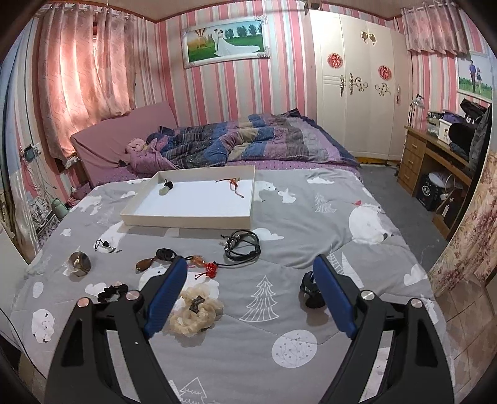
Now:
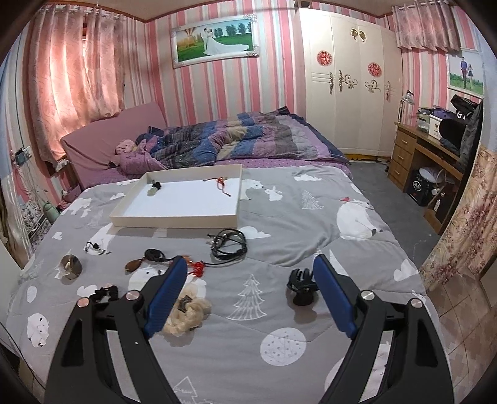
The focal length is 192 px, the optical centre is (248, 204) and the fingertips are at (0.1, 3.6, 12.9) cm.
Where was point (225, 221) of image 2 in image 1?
[239, 222]
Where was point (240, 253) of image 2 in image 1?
[253, 254]
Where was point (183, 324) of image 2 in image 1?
[195, 324]
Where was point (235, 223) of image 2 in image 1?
[248, 225]
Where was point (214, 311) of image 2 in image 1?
[226, 312]
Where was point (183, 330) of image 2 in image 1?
[194, 331]
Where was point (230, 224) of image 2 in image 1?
[244, 225]
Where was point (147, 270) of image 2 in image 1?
[158, 269]
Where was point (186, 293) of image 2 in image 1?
[198, 293]
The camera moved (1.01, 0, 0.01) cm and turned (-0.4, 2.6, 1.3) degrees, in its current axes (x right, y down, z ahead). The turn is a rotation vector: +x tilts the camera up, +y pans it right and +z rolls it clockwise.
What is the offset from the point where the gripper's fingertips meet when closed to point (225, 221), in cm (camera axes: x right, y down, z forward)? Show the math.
In image 1: (239, 222)
Lens distortion: small
With the camera's turn undone = (239, 222) rotated by (0.4, -2.6, -1.3) degrees = (231, 221)
Shift in x = 231 - 225 = 6 px, too small to triangulate
Depth ~ 37.6 cm
Right of the camera = (x - centre x) * depth / focal length = (225 - 248) * 37.6 / 192 = -4.5 cm
Down from the camera = (y - centre y) * depth / focal length = (221 - 204) * 37.6 / 192 = 3.3 cm
Offset = (right, down, depth) - fingertips = (-4.5, 3.3, 37.6) - (0.1, 3.6, 12.9) = (-4.6, -0.3, 24.7) cm
Between the fingers? no
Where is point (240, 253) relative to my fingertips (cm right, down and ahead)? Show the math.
In image 1: (253, 254)
Lens distortion: small
With the camera's turn undone = (253, 254) rotated by (0.4, -2.6, -1.3) degrees = (245, 253)
Shift in x = 245 - 240 = 5 px, too small to triangulate
Depth ~ 32.4 cm
Right of the camera ~ -1.4 cm
Down from the camera ~ 8.5 cm
Offset = (right, down, depth) - fingertips = (-1.4, 8.5, 32.4) - (0.1, 3.6, 12.9) = (-1.5, 4.9, 19.5) cm
Between the fingers? no
